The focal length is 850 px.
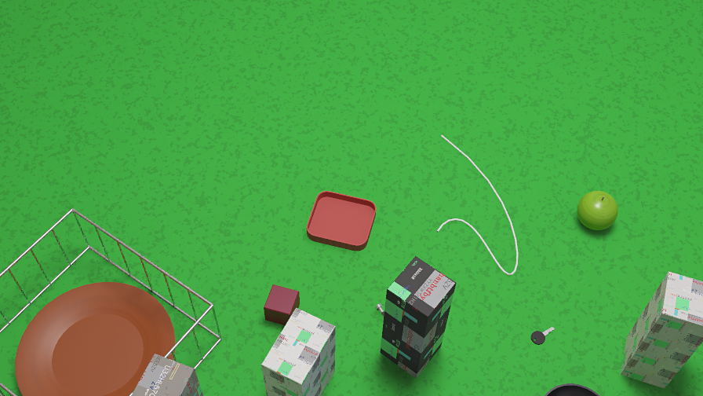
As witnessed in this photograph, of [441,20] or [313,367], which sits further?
[441,20]

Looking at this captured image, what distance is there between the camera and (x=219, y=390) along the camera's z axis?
1329 millimetres

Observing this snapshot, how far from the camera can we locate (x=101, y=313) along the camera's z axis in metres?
1.40

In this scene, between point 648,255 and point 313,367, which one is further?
point 648,255

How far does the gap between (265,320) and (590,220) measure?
58.6cm

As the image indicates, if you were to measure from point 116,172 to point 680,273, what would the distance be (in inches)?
40.32

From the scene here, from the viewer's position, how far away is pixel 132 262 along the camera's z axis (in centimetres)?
145.9

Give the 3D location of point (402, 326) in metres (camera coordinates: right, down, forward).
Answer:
(0.074, 0.189, 1.247)

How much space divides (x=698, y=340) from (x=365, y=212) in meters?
0.59

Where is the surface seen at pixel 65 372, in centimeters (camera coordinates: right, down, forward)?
(-45.1, 27.5, 133.7)

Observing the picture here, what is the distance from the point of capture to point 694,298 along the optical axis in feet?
3.92

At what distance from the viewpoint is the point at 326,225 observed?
1.51m

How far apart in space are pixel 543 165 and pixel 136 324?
0.79 m

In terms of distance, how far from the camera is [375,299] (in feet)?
4.68

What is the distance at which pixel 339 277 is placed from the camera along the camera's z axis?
144.8cm

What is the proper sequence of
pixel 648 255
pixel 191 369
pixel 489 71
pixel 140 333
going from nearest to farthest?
pixel 191 369 → pixel 140 333 → pixel 648 255 → pixel 489 71

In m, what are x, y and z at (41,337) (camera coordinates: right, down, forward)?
(-0.499, 0.224, 1.363)

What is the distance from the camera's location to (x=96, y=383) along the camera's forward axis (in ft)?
4.36

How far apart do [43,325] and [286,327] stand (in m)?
0.44

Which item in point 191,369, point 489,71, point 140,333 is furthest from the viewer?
point 489,71

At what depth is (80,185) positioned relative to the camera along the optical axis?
1549mm

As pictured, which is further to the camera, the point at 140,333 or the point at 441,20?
the point at 441,20

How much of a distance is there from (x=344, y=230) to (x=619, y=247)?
1.595 ft
